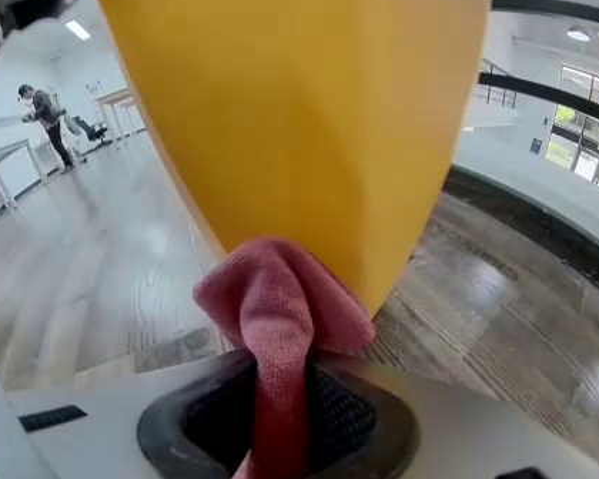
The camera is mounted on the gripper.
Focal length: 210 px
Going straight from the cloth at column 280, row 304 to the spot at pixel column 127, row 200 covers 76.0 cm.
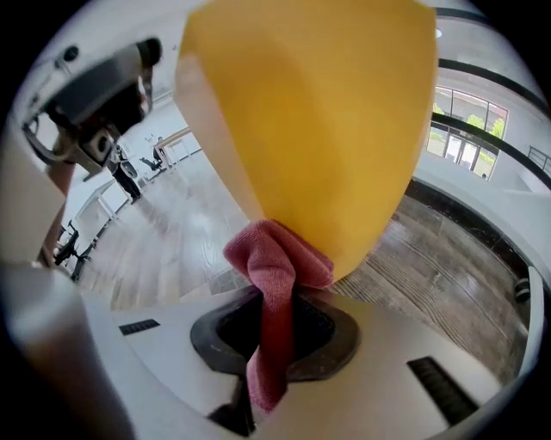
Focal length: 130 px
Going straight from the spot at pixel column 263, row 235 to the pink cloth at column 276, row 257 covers 1.9 cm.
